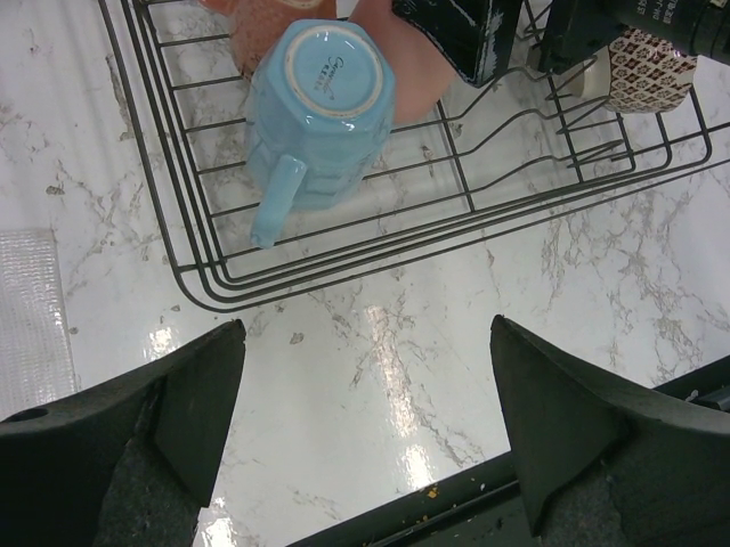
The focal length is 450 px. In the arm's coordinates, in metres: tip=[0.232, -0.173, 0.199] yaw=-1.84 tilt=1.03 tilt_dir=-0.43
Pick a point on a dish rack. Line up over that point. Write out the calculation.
Dish rack: pixel (510, 156)
Where the gripper would land: (302, 333)
Error right in the image ≈ 0.176 m
Error up in the image ≈ 0.152 m
Image right, in the arm's axes = (cos(yaw), sin(yaw)) = (cos(-1.84), sin(-1.84)) = (-0.266, -0.964)
Image up, in the arm's axes = (-sin(yaw), cos(yaw)) = (0.964, -0.266)
Move = error right · image right + error up · image up = 0.176 · (-0.266, -0.964) + 0.152 · (0.964, -0.266) = (0.100, -0.210) m
Goal = tip + move = (0.232, -0.173) + (0.100, -0.210) = (0.332, -0.383) m
Distance to move = √(0.100² + (-0.210)²) = 0.233 m
Already lined up (within 0.02 m)? 0.233 ≥ 0.02, so no
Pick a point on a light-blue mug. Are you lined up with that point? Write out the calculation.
Light-blue mug: pixel (321, 105)
Where the gripper would land: (302, 333)
Error right in the image ≈ -0.009 m, ignoring height (the point only appears right of the landing spot because of the viewpoint)
Error up in the image ≈ 0.104 m
Image right, in the arm's axes = (cos(yaw), sin(yaw)) = (cos(-1.84), sin(-1.84)) = (-0.266, -0.964)
Image up, in the arm's axes = (-sin(yaw), cos(yaw)) = (0.964, -0.266)
Move = error right · image right + error up · image up = -0.009 · (-0.266, -0.964) + 0.104 · (0.964, -0.266) = (0.103, -0.019) m
Goal = tip + move = (0.232, -0.173) + (0.103, -0.019) = (0.335, -0.192) m
Distance to move = √(0.103² + (-0.019)²) = 0.105 m
Lined up (within 0.02 m)? 0.105 ≥ 0.02, so no
